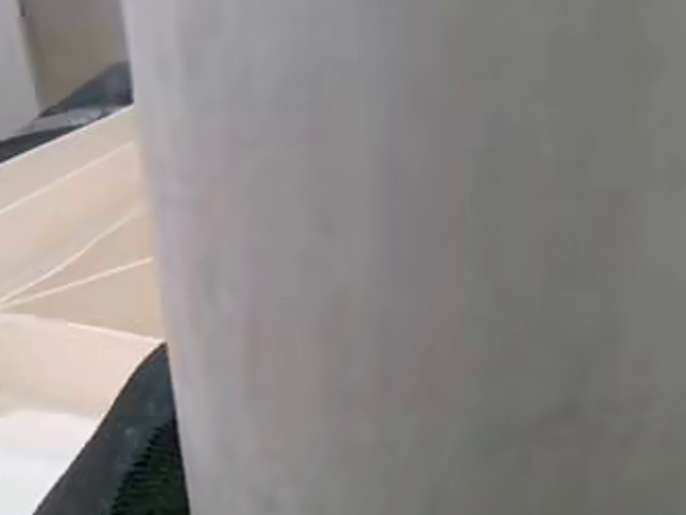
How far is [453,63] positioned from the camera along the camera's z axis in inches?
1.93

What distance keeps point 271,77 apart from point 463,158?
0.013 metres

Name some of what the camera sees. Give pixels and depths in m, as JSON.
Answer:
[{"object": "leg", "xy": [468, 226], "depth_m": 0.052}]

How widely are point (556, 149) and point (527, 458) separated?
0.021 m

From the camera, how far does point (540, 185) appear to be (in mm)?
52

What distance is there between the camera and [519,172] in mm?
51

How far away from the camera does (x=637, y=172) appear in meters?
0.052

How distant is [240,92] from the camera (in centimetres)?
5.3

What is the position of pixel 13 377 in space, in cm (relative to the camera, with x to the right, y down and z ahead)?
(-10.6, 3.9, 26.8)

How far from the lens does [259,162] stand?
2.12 inches

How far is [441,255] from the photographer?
0.174 ft

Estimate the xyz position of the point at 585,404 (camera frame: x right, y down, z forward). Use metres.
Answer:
(0.016, 0.010, 0.056)

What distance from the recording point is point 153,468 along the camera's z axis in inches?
2.66

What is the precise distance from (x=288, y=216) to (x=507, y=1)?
0.062ft

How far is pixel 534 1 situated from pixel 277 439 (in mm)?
32
